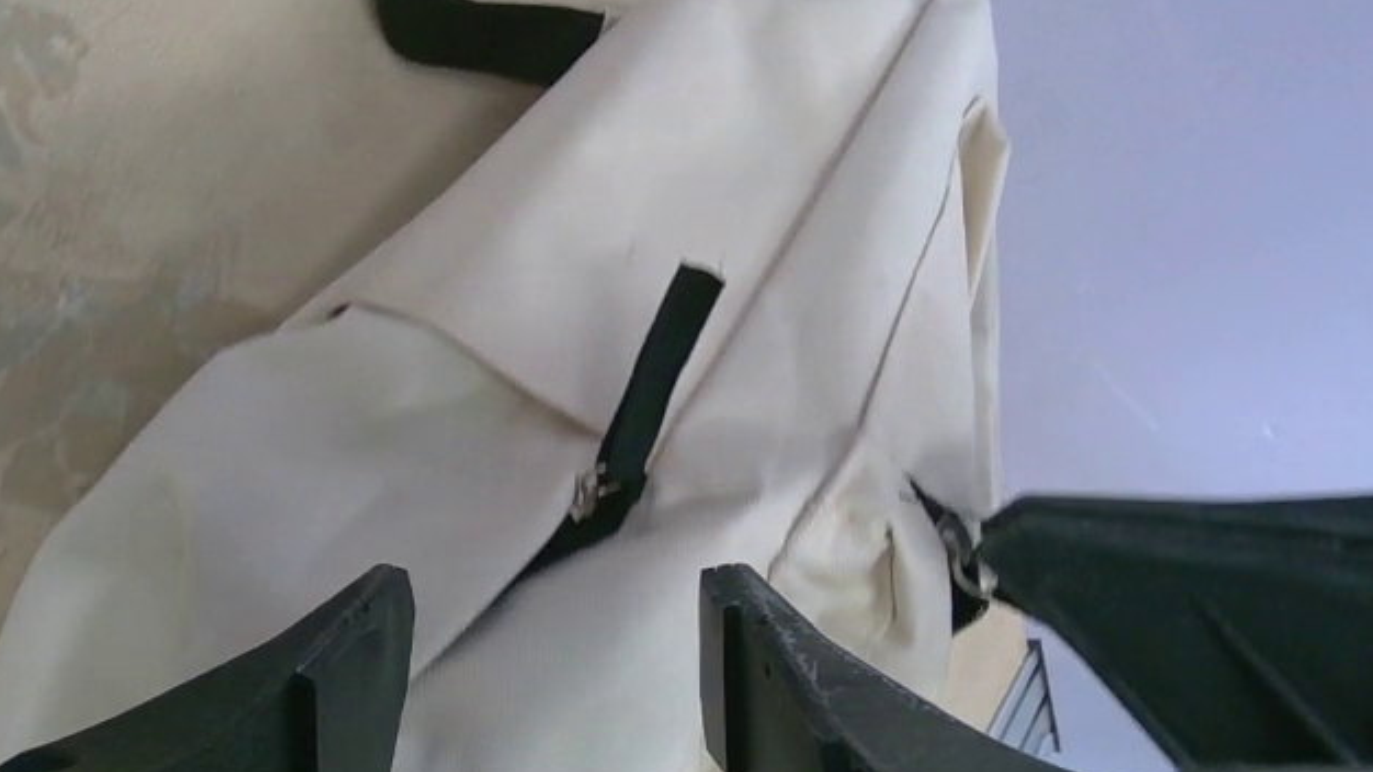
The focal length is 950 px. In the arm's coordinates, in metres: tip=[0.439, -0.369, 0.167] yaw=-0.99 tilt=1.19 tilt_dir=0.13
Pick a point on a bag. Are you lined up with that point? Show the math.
Bag: pixel (722, 352)
Spot straight below the gripper: (461, 583)
Error right in the picture ~ 0.063 m
Error up in the picture ~ 0.051 m
Picture right, in the arm's axes = (cos(yaw), sin(yaw)) = (cos(-0.99), sin(-0.99)) = (0.549, -0.836)
Picture up, in the arm's axes = (-sin(yaw), cos(yaw)) = (0.836, 0.549)
Move = error right * picture right + error up * picture up = 0.063 * (0.549, -0.836) + 0.051 * (0.836, 0.549) = (0.077, -0.025) m
New position = tip + move = (0.439, -0.369) + (0.077, -0.025) = (0.516, -0.394) m
Length of the move = sqrt(0.077**2 + (-0.025)**2) = 0.081 m
Lined up (within 0.02 m)? 0.081 >= 0.02, so no
